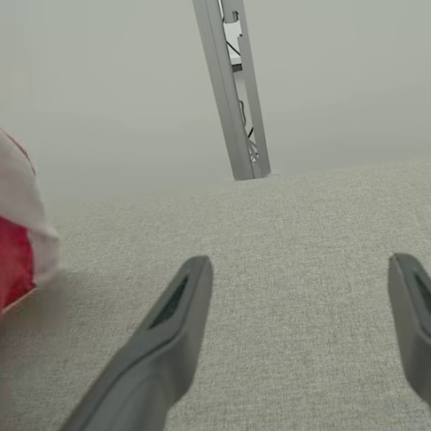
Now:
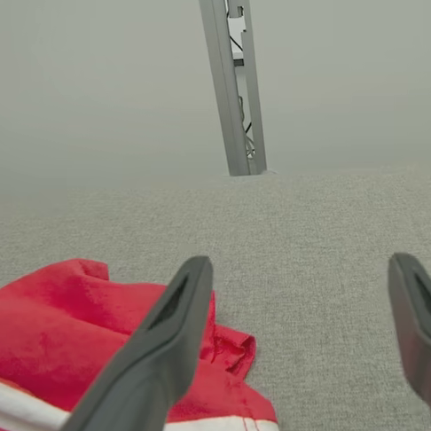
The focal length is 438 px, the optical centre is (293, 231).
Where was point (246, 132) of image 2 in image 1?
[249, 136]
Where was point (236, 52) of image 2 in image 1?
[233, 58]
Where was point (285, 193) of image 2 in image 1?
[288, 195]
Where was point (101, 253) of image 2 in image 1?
[108, 264]
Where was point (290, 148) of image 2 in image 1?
[293, 149]
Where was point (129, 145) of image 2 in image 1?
[133, 156]
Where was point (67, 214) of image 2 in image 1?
[74, 227]
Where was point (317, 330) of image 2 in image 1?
[325, 330]
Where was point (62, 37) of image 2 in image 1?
[61, 53]
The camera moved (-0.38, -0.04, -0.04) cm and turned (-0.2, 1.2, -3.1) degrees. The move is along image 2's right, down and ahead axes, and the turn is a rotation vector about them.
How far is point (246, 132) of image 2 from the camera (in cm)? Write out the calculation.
In image 1: (249, 136)
Lens distortion: small
With the camera's turn undone = (249, 136) rotated by (0.2, -1.2, 3.1) degrees = (245, 132)
Disparity in x = 245 - 246 = -1 px, too small to triangulate
Depth: about 74.4 cm
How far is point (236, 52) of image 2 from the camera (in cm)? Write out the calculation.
In image 1: (233, 58)
Lens distortion: small
With the camera's turn undone = (233, 58) rotated by (0.2, -1.2, 3.1) degrees = (233, 52)
Disparity in x = 233 - 236 = -3 px, too small to triangulate
Depth: about 67.2 cm
